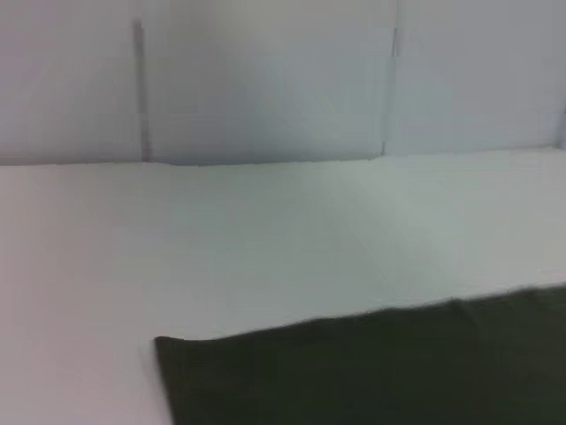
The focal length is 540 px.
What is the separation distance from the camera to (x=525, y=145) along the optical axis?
0.986m

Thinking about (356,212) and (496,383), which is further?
(356,212)

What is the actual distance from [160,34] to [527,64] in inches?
23.91

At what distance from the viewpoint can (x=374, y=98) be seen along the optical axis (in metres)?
0.844

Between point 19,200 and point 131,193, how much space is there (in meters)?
0.130

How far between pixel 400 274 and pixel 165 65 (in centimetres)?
44.0

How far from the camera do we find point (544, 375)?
1.306 ft

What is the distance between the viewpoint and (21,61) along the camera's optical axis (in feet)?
2.337

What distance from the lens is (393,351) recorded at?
1.359ft

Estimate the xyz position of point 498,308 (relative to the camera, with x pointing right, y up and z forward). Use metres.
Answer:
(0.196, -0.082, 0.482)

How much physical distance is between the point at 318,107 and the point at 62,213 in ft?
1.321

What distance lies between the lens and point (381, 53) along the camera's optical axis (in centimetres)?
81.6

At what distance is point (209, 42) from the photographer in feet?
2.436

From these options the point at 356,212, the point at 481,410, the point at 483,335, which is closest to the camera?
the point at 481,410

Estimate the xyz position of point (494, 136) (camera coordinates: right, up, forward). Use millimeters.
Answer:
(382, 139, 953)

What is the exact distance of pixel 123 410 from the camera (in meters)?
0.344

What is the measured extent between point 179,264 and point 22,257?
0.150m

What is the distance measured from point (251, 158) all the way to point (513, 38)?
0.472 meters

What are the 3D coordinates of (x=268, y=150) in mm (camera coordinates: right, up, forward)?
(-13, 102, 830)

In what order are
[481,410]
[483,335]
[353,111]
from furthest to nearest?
1. [353,111]
2. [483,335]
3. [481,410]

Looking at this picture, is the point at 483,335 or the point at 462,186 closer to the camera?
the point at 483,335

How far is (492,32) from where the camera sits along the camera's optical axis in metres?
0.866
